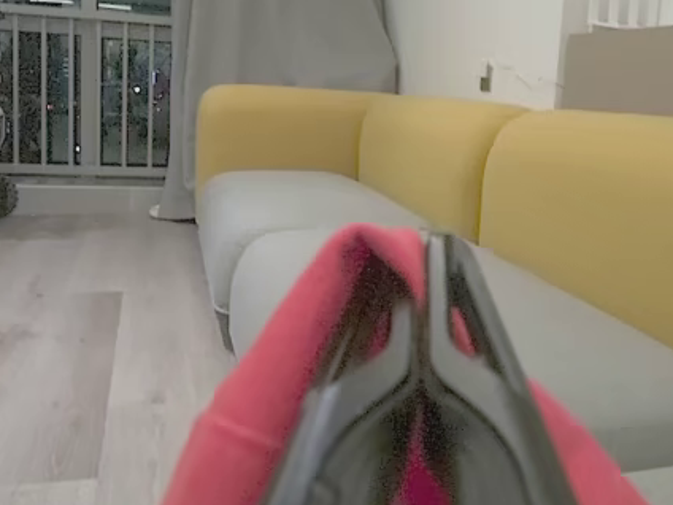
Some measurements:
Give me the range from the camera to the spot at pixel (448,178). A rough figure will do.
216 cm
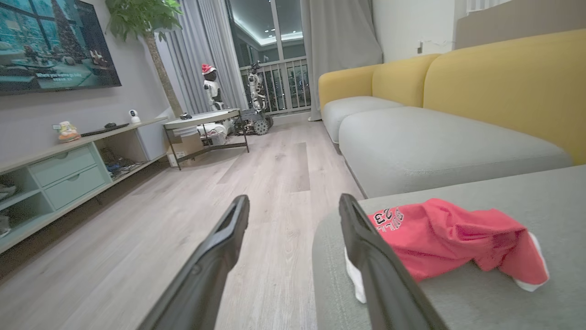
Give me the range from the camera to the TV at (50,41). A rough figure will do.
164 cm
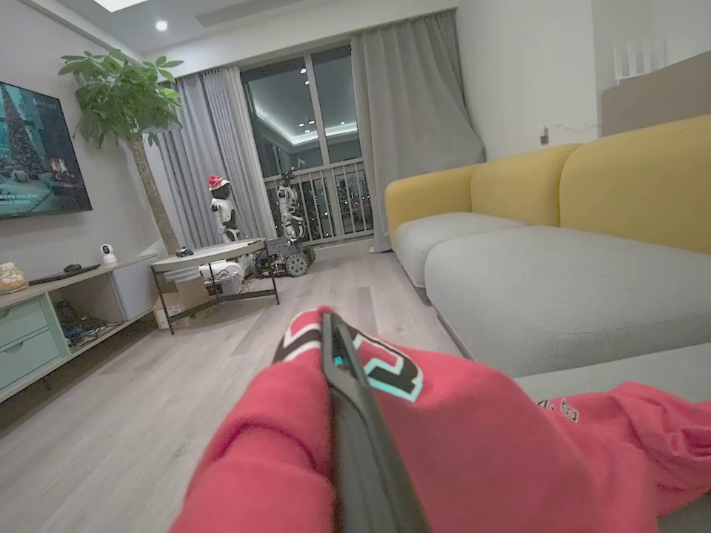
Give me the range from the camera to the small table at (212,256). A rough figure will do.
215 cm
